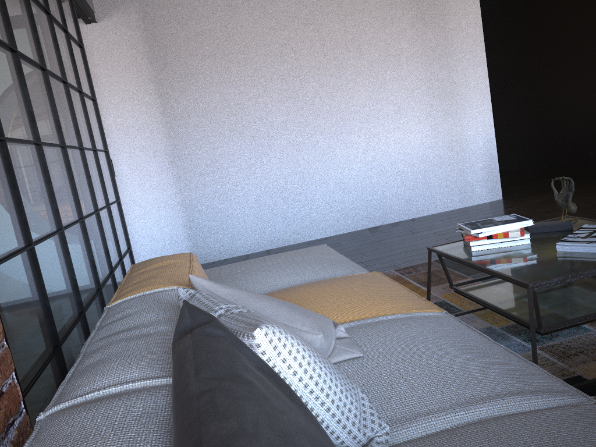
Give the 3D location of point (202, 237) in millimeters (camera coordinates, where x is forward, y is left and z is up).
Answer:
(5073, 935, -102)

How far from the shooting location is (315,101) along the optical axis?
16.8ft

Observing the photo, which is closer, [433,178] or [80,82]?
[80,82]

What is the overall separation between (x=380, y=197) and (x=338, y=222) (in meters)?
0.52

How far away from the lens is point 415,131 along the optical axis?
5.38 metres

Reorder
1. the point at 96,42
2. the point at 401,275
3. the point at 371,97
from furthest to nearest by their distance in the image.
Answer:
the point at 371,97 > the point at 96,42 > the point at 401,275

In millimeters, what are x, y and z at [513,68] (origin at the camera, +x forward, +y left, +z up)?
(7402, -3093, 2264)

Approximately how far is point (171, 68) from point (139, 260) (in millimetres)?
1842

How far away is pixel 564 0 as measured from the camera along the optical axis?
20.3 ft

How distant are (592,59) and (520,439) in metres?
6.31

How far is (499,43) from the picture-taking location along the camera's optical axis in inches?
299

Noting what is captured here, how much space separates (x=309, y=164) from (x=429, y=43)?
175 centimetres

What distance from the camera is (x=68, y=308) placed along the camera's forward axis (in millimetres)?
2110

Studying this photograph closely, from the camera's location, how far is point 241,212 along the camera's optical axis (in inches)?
202

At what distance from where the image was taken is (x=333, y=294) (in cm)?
196

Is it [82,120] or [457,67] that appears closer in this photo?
[82,120]

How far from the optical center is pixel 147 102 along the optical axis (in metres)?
4.82

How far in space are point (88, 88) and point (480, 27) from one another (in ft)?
12.9

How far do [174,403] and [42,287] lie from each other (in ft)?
4.41

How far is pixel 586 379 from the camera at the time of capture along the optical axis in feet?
5.97

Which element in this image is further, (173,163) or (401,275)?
(173,163)

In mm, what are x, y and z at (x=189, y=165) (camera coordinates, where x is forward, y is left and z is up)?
(4966, 1044, 589)

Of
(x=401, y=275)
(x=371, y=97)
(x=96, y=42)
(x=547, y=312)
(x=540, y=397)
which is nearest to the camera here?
(x=540, y=397)
